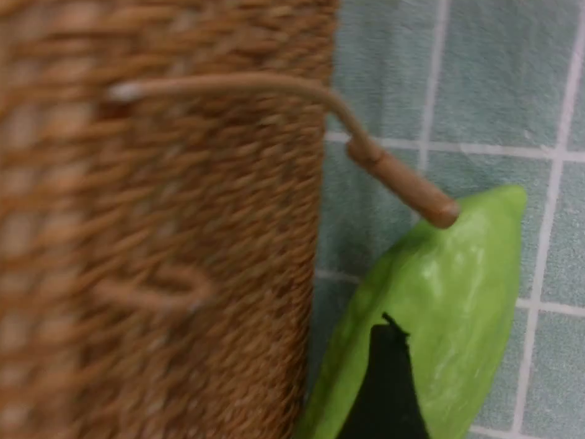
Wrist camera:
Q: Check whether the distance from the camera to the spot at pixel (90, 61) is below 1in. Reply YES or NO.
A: NO
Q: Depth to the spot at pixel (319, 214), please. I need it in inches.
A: It's 7.9in away.
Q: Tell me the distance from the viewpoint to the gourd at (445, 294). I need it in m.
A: 0.151m from the camera.
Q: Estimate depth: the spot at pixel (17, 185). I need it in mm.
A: It's roughly 77mm from the lens.
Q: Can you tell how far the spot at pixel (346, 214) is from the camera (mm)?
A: About 203mm.
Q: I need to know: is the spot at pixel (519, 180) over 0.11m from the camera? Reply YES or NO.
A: YES
